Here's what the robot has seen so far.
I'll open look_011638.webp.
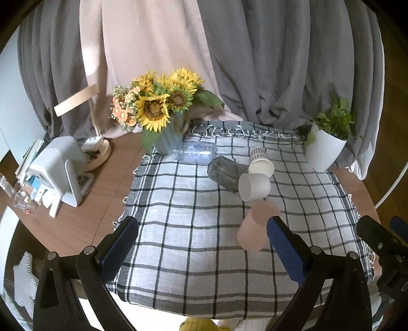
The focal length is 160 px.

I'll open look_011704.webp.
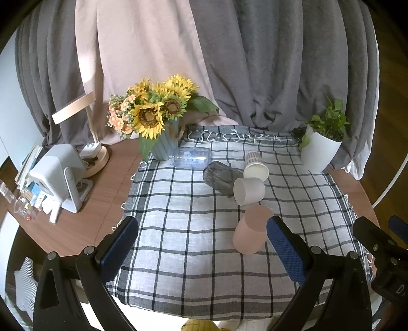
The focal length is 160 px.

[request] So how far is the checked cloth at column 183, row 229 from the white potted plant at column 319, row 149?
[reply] 47.5 centimetres
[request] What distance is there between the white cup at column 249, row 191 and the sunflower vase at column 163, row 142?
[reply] 29.4 centimetres
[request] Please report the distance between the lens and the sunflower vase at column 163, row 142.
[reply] 47.4 centimetres
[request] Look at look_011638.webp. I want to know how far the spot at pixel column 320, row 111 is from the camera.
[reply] 46.7 centimetres
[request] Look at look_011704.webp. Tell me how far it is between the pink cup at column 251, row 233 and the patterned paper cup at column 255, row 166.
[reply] 21.6 centimetres
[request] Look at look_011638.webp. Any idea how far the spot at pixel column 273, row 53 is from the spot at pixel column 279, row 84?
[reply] 11.6 centimetres
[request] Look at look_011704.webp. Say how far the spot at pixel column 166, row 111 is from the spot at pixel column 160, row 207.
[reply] 24.7 centimetres
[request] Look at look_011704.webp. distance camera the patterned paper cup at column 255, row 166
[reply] 41.4 centimetres
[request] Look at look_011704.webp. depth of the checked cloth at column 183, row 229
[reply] 35.4 centimetres
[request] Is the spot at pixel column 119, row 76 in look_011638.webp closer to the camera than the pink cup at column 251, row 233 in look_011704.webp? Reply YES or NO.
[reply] NO
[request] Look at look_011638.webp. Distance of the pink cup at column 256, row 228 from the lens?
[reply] 24.0 centimetres
